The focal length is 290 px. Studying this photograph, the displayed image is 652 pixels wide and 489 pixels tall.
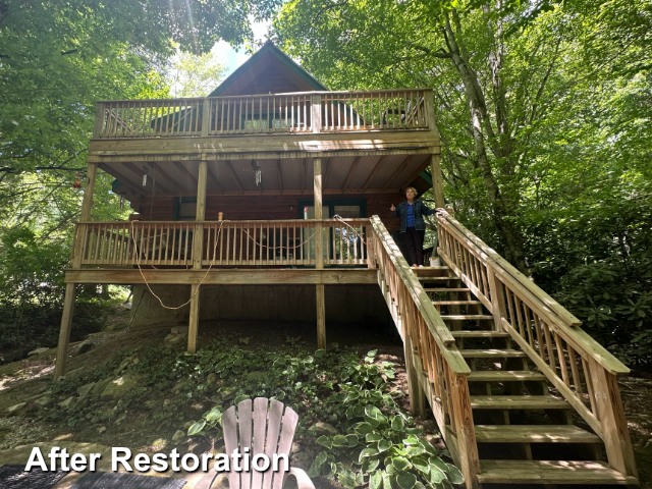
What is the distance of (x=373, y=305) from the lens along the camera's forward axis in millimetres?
7832

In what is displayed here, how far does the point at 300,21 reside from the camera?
12.7 metres

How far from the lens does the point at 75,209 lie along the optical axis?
15219 millimetres

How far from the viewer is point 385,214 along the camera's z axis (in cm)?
930

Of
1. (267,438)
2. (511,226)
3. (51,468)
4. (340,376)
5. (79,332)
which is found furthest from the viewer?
(79,332)

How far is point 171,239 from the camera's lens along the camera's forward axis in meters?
8.80

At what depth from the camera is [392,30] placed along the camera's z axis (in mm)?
11695

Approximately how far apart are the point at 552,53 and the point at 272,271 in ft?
41.7

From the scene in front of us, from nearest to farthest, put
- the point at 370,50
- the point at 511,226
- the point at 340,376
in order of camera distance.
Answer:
the point at 340,376, the point at 511,226, the point at 370,50

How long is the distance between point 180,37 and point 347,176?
898 cm

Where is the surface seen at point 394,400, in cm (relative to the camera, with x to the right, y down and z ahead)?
(98, 222, 412)

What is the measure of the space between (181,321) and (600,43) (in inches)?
564

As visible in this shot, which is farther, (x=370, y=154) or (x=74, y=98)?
(x=74, y=98)

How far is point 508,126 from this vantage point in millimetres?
11273

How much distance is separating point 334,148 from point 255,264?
3.21m

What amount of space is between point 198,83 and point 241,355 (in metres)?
23.3

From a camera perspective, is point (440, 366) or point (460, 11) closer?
point (440, 366)

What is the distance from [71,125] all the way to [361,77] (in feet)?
36.0

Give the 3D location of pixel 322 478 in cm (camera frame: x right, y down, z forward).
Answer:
(-4, 244, 303)

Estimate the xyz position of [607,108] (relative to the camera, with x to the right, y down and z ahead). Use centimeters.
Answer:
(1073, -518, 1105)

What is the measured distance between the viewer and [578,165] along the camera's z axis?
8.27 meters

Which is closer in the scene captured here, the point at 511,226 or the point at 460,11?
the point at 460,11

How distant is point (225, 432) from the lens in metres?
2.63
